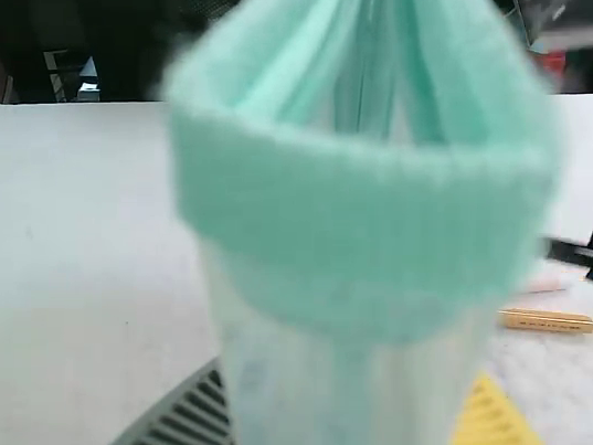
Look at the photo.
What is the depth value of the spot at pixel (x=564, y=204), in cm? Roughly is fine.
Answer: Somewhere near 39 cm.
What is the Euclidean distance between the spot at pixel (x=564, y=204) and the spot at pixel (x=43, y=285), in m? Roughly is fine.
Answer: Around 0.37 m, point to point.
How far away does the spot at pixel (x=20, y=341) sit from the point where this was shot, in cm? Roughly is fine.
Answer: Roughly 26 cm.
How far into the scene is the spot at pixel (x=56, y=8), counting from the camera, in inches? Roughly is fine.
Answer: 50 in.
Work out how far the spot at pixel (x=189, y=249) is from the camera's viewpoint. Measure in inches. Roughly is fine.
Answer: The depth is 13 in.
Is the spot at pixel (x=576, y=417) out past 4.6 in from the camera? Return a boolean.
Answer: true
